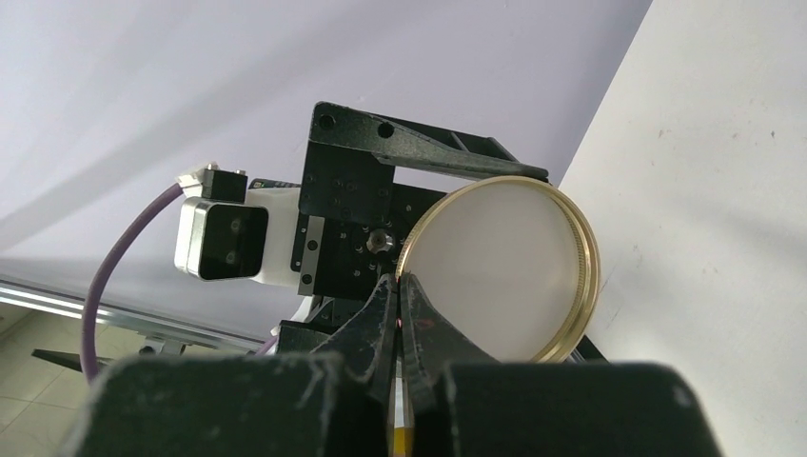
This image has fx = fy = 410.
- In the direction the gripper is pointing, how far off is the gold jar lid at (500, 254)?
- about 1.4cm
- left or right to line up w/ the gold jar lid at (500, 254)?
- right
